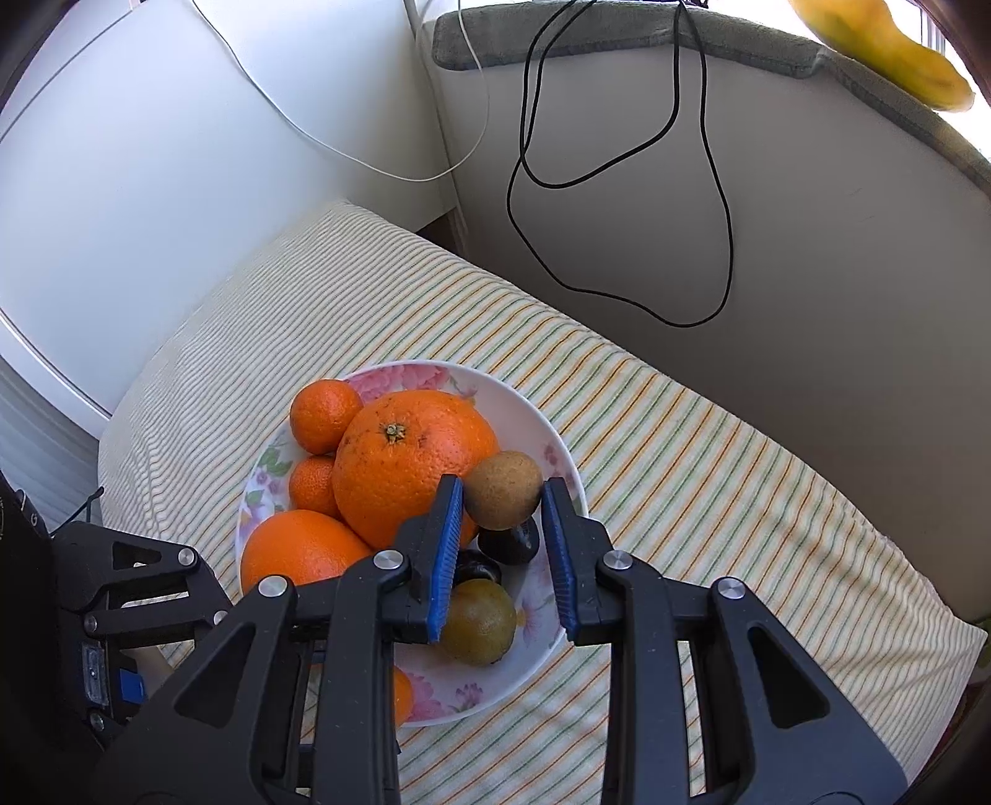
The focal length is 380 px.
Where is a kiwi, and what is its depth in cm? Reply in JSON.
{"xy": [503, 485], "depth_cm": 10.8}
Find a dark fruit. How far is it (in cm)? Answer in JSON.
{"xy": [514, 546], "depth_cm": 13.7}
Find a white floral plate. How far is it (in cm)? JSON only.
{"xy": [449, 688], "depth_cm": 11.4}
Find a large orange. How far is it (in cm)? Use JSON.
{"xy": [404, 439], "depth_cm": 13.5}
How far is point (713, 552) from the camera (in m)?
0.146
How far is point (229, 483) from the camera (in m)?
0.210
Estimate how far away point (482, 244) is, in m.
0.574
